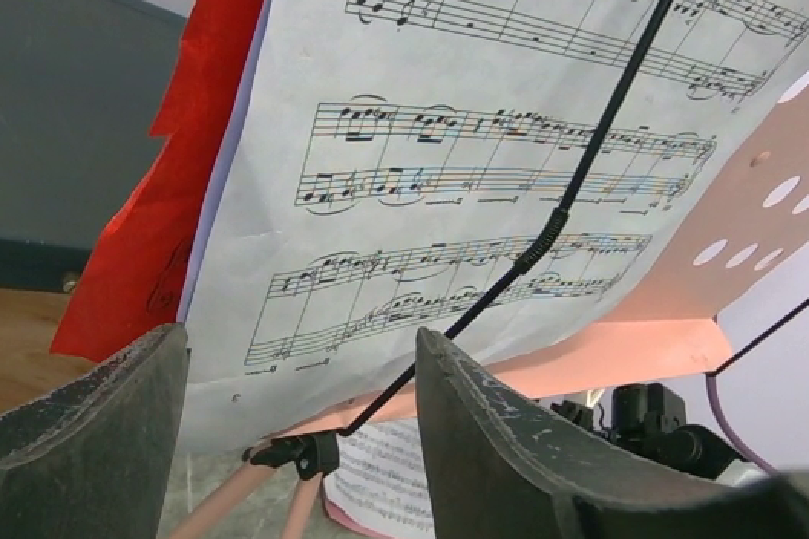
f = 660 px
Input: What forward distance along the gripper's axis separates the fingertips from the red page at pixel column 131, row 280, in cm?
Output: 1.5 centimeters.
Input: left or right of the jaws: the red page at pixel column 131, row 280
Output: Left.
